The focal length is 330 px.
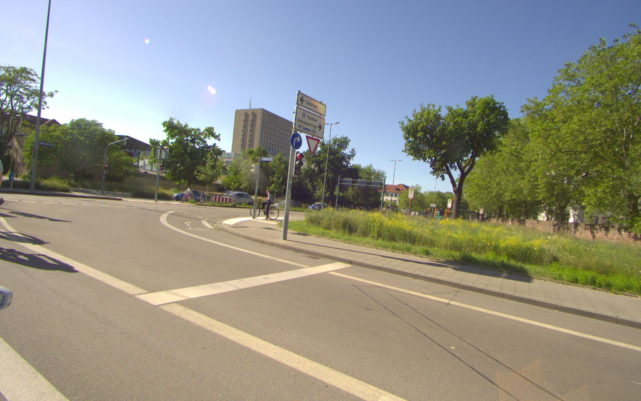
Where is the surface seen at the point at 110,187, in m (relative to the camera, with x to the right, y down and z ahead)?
(-27.56, -2.77, 42.87)

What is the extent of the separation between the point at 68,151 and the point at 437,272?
1678 inches

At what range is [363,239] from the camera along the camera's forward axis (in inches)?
538

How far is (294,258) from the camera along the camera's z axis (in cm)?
947

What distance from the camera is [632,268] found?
1022 centimetres

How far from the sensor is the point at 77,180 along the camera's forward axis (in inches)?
1642

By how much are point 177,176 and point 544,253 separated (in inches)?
1958

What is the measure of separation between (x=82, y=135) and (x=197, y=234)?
36879 mm

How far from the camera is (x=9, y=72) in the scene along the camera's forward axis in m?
50.5

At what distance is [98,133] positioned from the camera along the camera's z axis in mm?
39014

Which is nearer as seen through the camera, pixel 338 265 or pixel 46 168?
pixel 338 265

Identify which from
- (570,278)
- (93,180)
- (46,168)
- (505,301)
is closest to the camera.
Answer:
(505,301)

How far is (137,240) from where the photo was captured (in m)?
9.04

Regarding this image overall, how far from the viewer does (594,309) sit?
7048 millimetres

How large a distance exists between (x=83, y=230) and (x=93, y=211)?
18.8 feet

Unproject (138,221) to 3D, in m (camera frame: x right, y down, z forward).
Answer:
(-7.33, 0.46, 13.12)

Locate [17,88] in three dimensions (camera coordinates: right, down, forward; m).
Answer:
(-49.17, -18.81, 53.29)

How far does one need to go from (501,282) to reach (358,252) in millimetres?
4350

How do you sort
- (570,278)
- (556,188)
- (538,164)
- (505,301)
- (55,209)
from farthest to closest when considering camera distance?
(556,188)
(538,164)
(55,209)
(570,278)
(505,301)

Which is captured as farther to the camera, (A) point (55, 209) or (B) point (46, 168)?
(B) point (46, 168)

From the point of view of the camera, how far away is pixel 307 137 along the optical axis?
12.3m

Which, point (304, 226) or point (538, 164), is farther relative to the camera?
point (538, 164)

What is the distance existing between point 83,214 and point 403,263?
12.6 meters
